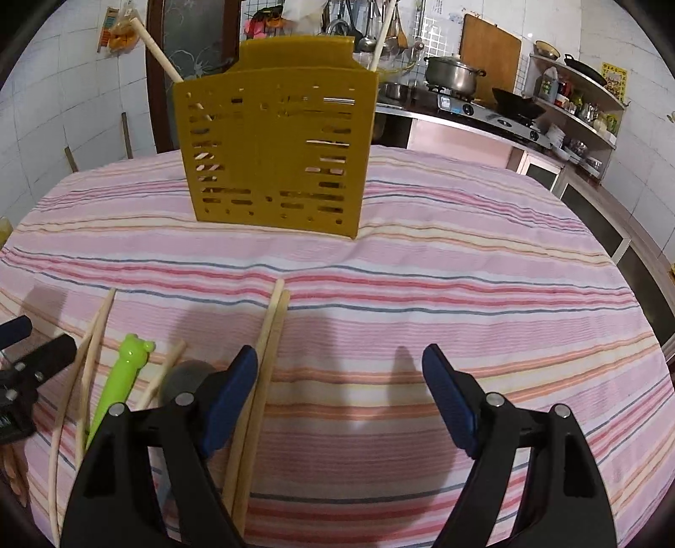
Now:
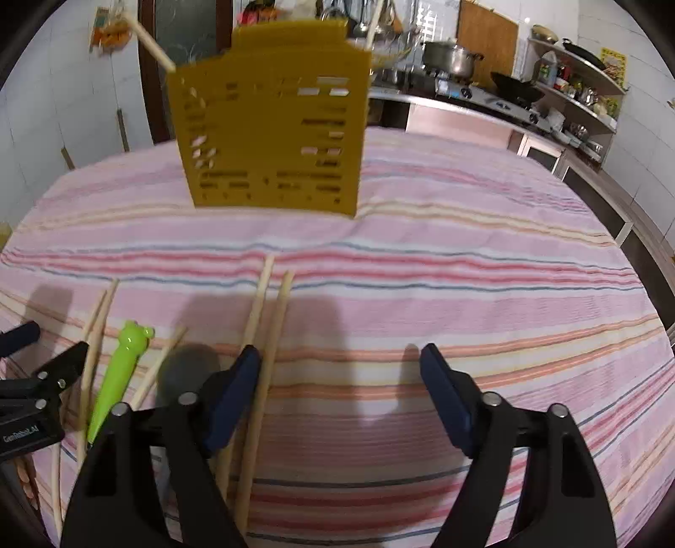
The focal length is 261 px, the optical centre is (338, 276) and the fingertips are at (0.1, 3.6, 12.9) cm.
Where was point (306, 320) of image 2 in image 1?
[305, 341]
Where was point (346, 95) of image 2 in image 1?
[351, 116]
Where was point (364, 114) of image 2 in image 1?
[368, 137]
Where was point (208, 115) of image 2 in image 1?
[213, 130]
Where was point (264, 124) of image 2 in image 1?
[269, 143]
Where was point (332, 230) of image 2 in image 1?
[332, 252]
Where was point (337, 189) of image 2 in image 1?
[339, 211]
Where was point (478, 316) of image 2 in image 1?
[474, 339]
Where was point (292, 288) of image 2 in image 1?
[291, 308]
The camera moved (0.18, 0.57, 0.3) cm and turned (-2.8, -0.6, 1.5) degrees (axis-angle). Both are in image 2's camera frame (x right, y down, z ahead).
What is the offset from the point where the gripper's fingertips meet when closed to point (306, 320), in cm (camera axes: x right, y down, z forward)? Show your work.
In image 1: (305, 341)
Lens distortion: small
With the camera's turn undone = (305, 341) rotated by (2.8, 0.6, -1.5) degrees = (310, 328)
Disparity in y = 328 - 320 = 8 px, too small to triangulate
Depth ~ 13.5 cm
Right of the camera = (x - centre x) * depth / focal length = (306 - 338) * 13.5 / 261 = -1.7 cm
Down from the camera = (y - centre y) * depth / focal length = (320 - 276) * 13.5 / 261 = 2.3 cm
From the fingertips = (right, down, depth) - fingertips = (-1.7, 2.3, 13.5) - (0.1, 3.6, 12.9) = (-1.8, -1.3, 0.6) cm
Between the fingers? maybe
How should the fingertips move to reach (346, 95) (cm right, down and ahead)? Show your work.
In image 1: (351, 116)
Lens distortion: too large to triangulate
Depth ~ 13.5 cm
Right of the camera ~ 0.5 cm
Down from the camera ~ -11.5 cm
From the fingertips = (right, down, depth) - fingertips = (0.5, -11.5, 13.5) - (0.1, 3.6, 12.9) = (0.4, -15.1, 0.6) cm
Between the fingers? no
